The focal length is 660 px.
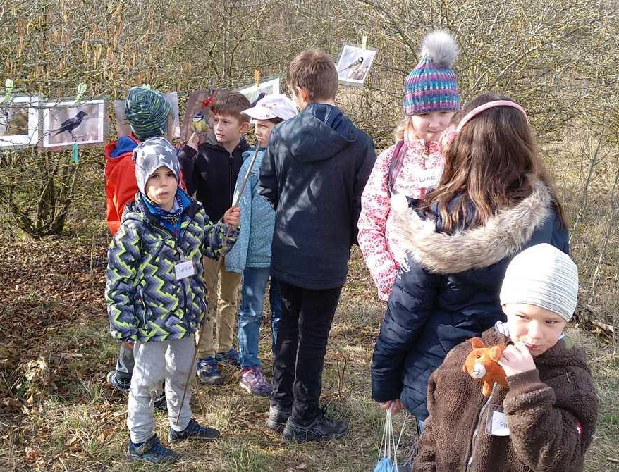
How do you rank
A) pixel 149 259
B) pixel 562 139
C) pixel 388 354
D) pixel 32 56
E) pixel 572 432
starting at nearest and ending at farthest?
pixel 572 432 → pixel 388 354 → pixel 149 259 → pixel 32 56 → pixel 562 139

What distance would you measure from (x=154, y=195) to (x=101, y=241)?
3.61 meters

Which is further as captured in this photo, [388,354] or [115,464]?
[115,464]

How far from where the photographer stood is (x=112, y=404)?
366 centimetres

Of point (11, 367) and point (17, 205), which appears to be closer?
point (11, 367)

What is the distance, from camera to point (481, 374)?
5.03 feet

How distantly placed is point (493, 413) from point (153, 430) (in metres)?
2.04

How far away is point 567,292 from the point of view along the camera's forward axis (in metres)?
1.52

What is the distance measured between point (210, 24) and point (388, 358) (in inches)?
225

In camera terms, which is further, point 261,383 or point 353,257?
point 353,257

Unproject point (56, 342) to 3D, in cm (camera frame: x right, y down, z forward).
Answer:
(-162, 68, 431)

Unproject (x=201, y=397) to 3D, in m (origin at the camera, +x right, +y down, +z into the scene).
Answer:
(-0.61, 0.91, 3.77)

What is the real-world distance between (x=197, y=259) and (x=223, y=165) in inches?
36.5

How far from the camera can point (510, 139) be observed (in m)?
1.88

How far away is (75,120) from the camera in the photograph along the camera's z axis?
3.94 metres

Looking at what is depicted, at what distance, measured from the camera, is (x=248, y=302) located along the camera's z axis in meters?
3.74

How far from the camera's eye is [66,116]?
394 centimetres

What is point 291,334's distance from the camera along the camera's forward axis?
10.8 feet

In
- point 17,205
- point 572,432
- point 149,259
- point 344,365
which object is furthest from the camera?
point 17,205

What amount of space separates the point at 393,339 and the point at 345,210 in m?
1.10

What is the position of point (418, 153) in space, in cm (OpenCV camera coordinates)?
(42, -31, 250)

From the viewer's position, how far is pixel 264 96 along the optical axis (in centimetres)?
373

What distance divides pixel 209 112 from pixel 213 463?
6.53ft
